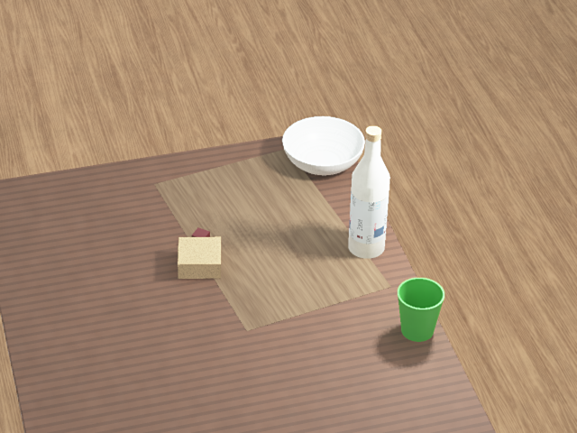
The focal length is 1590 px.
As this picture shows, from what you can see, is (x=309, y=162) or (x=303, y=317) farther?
(x=309, y=162)

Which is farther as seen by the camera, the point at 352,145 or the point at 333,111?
the point at 333,111

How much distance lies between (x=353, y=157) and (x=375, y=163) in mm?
299

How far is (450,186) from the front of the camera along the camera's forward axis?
15.548 ft

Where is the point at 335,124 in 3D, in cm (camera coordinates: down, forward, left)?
(-20.6, 357.0, -10.6)

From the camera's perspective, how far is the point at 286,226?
11.038ft

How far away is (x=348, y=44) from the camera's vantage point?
5.315 metres

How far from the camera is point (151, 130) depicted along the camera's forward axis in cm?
492.9

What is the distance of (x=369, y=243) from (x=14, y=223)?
2.465 feet

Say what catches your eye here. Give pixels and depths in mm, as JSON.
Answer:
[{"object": "cup", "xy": [419, 308], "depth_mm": 3134}, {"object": "bottle", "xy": [369, 200], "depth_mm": 3192}]

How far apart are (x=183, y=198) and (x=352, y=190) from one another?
423 mm

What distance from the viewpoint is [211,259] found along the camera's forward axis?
321.9 cm

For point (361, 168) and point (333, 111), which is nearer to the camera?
point (361, 168)

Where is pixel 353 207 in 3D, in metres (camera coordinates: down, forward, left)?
(-0.019, 3.225, -0.133)

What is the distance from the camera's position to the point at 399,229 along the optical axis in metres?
4.581

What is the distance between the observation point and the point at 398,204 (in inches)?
183.83

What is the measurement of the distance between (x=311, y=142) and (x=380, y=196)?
1.383ft

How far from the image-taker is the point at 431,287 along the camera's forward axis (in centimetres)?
309.9
